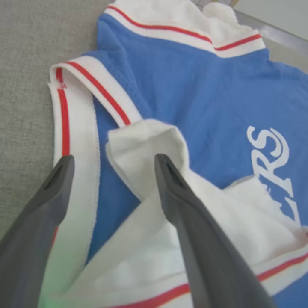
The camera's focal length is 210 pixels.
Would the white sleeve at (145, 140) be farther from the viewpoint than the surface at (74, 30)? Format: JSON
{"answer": false}
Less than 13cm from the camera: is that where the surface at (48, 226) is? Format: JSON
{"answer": true}
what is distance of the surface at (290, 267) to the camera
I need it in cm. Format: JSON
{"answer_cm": 12.5}
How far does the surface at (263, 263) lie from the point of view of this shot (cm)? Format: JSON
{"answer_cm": 12.0}
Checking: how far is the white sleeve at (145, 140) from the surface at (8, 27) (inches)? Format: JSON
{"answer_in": 5.1}
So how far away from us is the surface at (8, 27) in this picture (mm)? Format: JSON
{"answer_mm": 125}
